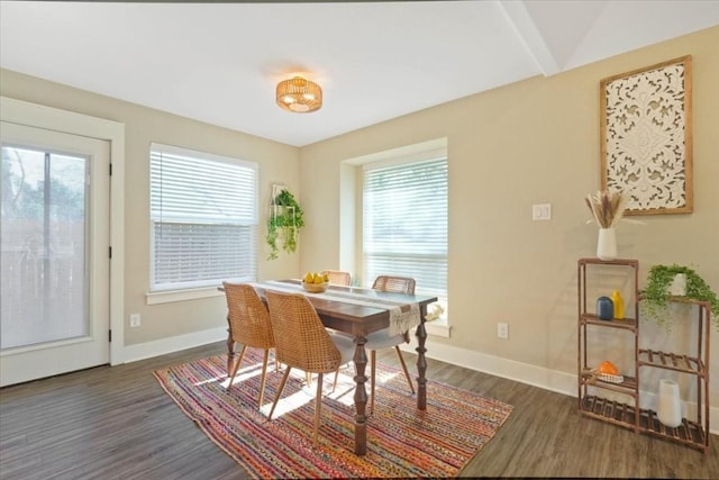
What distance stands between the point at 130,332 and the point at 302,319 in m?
2.28

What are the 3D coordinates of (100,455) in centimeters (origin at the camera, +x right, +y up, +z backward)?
(-138, -115, -180)

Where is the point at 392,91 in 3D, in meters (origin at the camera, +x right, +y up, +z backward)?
(0.29, 1.30, -2.95)

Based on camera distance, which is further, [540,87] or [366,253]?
[366,253]

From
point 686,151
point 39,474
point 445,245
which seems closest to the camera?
point 39,474

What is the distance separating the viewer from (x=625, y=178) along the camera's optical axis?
7.47 feet

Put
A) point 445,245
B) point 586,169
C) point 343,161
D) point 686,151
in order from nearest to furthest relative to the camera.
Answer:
point 686,151
point 586,169
point 445,245
point 343,161

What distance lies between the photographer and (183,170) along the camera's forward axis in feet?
11.7

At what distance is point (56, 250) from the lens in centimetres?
282

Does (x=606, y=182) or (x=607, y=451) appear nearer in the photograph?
(x=607, y=451)

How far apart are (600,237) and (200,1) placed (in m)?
2.73

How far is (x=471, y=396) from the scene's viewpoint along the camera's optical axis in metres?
2.47

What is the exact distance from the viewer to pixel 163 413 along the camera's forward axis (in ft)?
7.31

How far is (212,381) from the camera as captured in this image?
2.69 metres

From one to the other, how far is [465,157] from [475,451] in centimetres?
229

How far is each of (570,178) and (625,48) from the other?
88 centimetres

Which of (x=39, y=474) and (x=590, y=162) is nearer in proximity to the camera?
(x=39, y=474)

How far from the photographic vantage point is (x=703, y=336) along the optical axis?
2.03 meters

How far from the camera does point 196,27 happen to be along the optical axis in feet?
6.75

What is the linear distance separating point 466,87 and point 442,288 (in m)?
1.93

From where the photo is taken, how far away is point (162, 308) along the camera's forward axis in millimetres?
3393

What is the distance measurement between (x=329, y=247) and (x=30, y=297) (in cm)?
277

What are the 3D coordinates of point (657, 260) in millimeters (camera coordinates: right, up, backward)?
(1919, -130, -2172)
